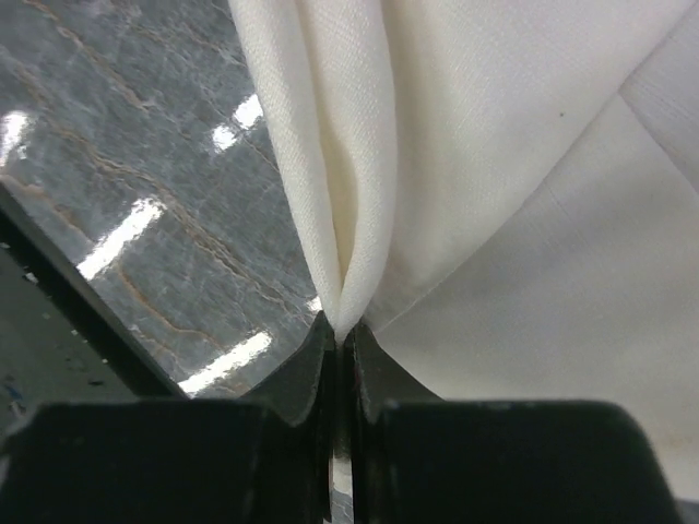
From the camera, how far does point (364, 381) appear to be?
8.6 cm

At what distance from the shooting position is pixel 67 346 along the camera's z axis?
0.640 ft

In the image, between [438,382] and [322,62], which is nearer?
[322,62]

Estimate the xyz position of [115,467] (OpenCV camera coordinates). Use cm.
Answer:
(-1.7, 1.5, 3.1)

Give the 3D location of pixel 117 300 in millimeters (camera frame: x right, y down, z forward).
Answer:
(-97, 16, 179)

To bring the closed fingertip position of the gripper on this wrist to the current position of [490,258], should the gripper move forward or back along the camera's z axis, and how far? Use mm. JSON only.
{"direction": "back", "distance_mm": 18}

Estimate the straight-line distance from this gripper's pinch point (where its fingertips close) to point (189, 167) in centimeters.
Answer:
7.6

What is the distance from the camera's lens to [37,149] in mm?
162

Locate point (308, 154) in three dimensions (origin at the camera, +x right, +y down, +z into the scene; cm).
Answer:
(-1.0, -2.8, 11.1)

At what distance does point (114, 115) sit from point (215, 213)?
4.9cm

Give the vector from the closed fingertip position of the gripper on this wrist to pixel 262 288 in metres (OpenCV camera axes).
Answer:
(-0.030, -0.011, 0.012)

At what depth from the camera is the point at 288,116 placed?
0.11 metres

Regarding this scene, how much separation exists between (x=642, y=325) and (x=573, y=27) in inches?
3.44

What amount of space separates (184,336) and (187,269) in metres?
0.03

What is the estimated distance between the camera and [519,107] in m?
0.11

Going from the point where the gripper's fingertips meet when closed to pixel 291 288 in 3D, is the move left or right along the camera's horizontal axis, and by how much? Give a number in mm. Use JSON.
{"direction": "left", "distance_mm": 19}

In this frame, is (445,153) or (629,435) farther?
(445,153)

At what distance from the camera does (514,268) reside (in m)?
0.13

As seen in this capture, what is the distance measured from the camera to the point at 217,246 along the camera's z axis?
0.16m

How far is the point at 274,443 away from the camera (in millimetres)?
40

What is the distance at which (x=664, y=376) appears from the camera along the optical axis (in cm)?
13.0

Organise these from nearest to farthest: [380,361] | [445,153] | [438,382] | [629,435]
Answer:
[629,435] → [380,361] → [445,153] → [438,382]

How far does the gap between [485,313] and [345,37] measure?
0.09 metres

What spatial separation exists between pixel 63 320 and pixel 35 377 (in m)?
0.04

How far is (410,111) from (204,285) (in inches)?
3.97

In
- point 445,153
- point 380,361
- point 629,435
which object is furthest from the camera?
point 445,153
